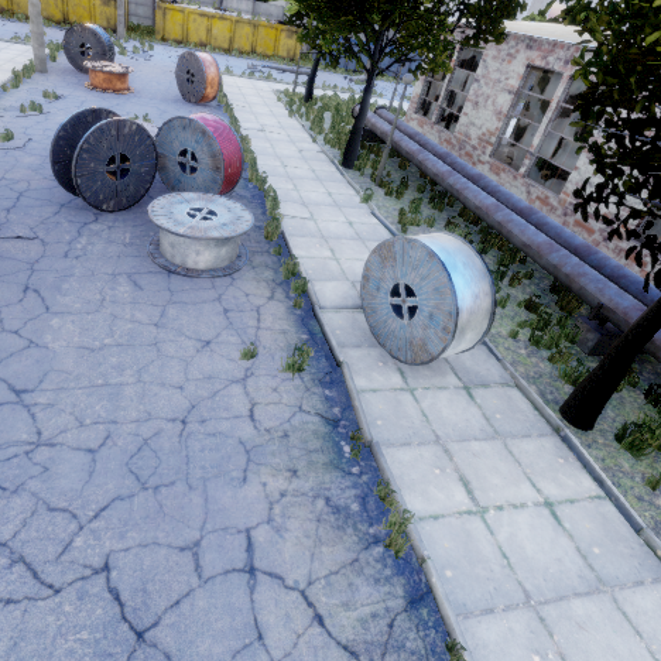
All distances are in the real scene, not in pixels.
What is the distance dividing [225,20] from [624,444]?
3803cm

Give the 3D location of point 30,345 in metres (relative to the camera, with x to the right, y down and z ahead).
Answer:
(-4.32, 0.20, 6.14)

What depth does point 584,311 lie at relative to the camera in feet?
35.8

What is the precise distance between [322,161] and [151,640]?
582 inches

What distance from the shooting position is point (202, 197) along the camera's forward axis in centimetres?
926

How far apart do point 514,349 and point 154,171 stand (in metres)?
8.64

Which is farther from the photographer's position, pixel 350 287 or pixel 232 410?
pixel 350 287

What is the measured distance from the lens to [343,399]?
688cm

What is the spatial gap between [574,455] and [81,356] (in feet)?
23.8

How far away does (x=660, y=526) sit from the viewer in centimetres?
653

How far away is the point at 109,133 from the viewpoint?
8.53 m

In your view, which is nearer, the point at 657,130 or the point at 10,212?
the point at 657,130

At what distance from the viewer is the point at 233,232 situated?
27.2ft

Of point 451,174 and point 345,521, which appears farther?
point 451,174

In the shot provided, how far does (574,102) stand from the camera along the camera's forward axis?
16.8 metres

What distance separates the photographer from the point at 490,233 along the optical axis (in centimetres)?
1312

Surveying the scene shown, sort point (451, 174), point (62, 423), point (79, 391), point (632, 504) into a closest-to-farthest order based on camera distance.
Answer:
point (62, 423) < point (79, 391) < point (632, 504) < point (451, 174)

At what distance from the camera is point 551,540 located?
593 centimetres

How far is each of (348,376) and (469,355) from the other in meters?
2.61

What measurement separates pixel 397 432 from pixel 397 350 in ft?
5.21

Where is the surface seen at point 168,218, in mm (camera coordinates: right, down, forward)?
(-3095, -2159, 8175)

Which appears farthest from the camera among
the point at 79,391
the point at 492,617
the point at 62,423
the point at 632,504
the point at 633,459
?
the point at 633,459

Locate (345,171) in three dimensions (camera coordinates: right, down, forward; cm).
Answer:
(48, -562, 1549)
